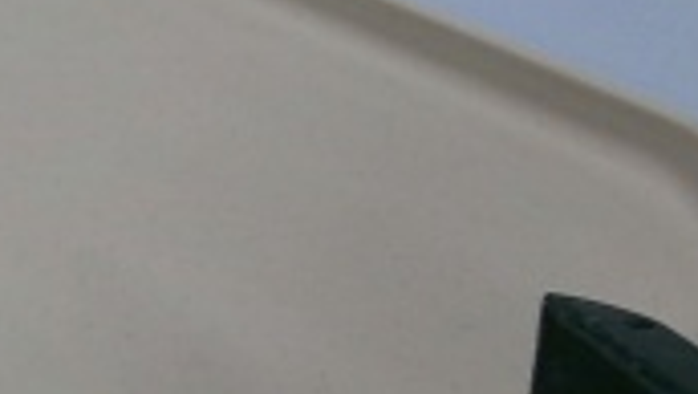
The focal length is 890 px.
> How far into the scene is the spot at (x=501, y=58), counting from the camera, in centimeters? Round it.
The spot at (x=501, y=58) sits about 22 centimeters away.
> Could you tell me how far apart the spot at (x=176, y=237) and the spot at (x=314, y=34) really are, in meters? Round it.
Best guess: 0.07 meters.
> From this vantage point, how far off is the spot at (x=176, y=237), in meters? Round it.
I'd say 0.19 meters.
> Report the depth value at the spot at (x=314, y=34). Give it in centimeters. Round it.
23 centimeters.
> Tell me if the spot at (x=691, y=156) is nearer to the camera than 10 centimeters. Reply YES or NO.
NO.
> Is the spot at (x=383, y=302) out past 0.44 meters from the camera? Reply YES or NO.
NO.
